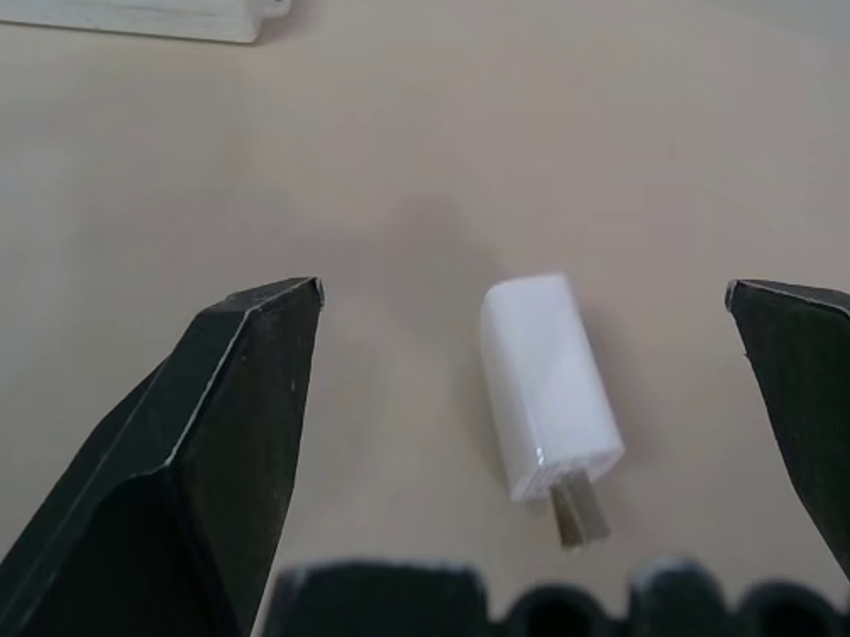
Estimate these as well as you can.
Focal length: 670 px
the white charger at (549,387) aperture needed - 30 millimetres
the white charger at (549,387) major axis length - 69 millimetres
